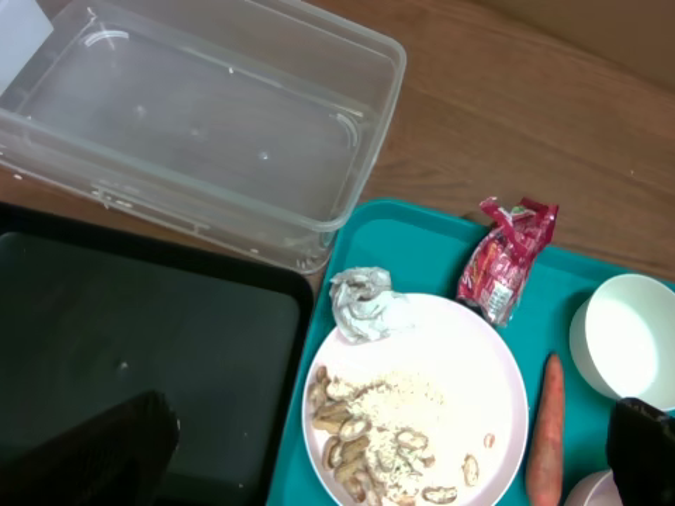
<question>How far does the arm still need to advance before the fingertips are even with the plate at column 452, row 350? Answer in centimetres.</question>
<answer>Close to 24.9 cm.</answer>
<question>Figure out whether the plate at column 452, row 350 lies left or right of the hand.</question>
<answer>Right, I think.</answer>
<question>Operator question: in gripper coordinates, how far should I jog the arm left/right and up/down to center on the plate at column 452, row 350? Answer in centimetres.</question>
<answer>It's 5.2 cm to the right and 17.7 cm down.</answer>
